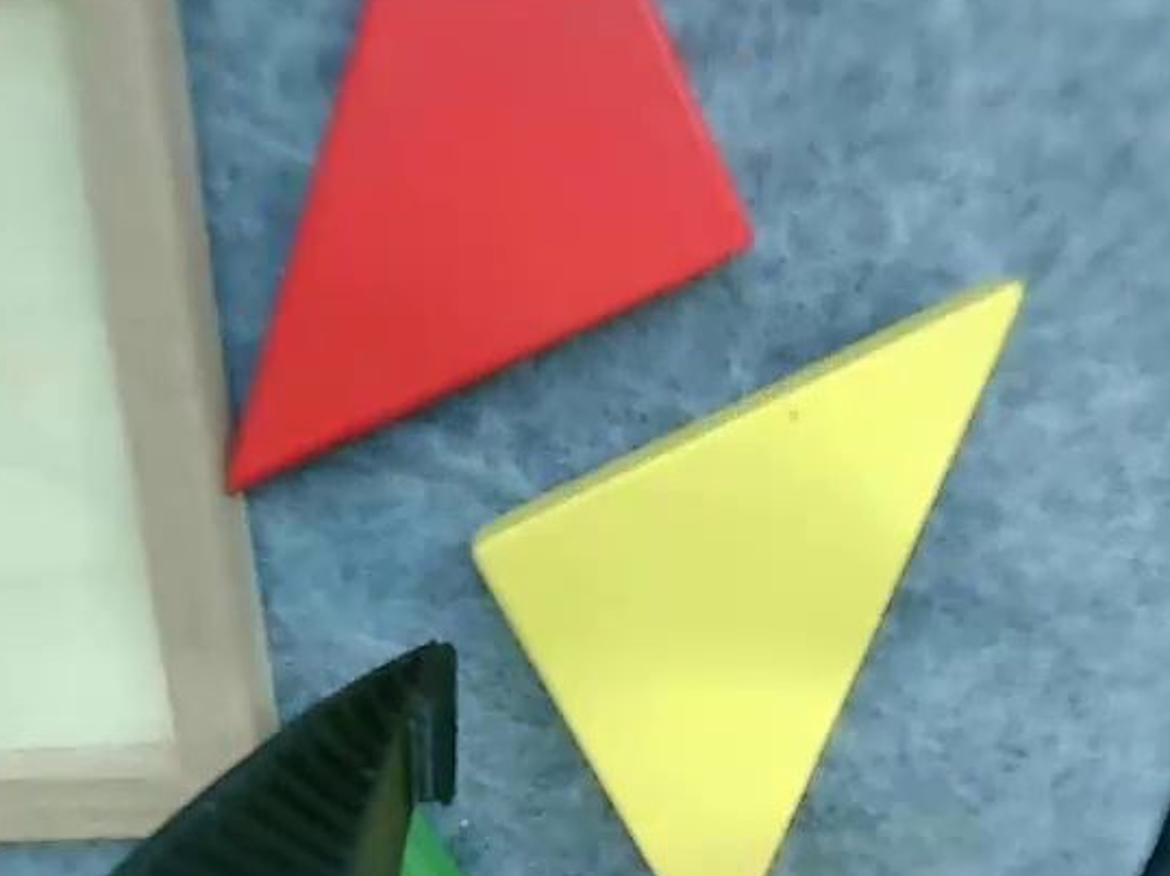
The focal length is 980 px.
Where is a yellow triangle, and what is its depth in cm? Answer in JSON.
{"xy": [755, 598], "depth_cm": 11.5}
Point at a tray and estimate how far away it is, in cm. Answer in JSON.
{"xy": [148, 294], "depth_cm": 11.2}
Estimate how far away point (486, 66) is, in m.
0.105
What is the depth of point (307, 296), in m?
0.112
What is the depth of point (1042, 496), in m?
0.120
